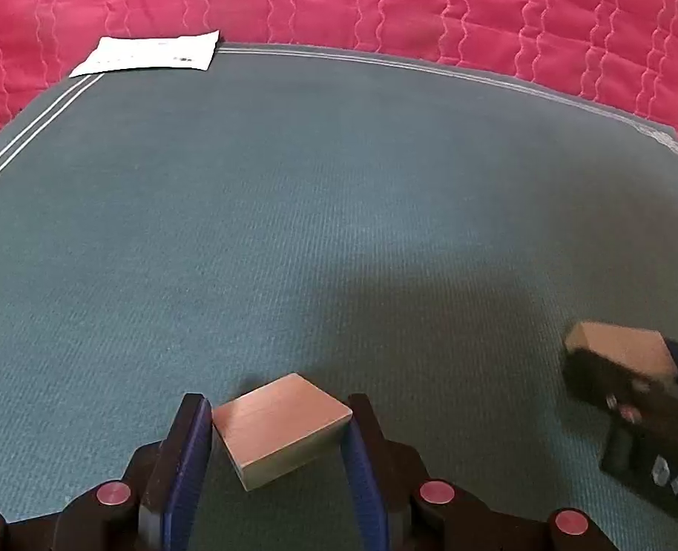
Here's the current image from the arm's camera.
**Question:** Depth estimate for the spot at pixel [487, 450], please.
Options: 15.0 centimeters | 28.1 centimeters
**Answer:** 15.0 centimeters

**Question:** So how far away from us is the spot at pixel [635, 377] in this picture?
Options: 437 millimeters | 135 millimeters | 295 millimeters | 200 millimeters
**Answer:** 135 millimeters

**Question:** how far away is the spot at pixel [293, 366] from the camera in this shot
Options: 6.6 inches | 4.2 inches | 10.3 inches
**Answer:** 6.6 inches

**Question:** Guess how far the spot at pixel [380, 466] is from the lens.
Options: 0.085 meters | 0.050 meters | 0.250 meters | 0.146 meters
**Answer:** 0.085 meters

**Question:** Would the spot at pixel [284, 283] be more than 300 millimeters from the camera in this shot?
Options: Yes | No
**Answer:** No

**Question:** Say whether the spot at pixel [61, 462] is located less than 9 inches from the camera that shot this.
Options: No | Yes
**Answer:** Yes

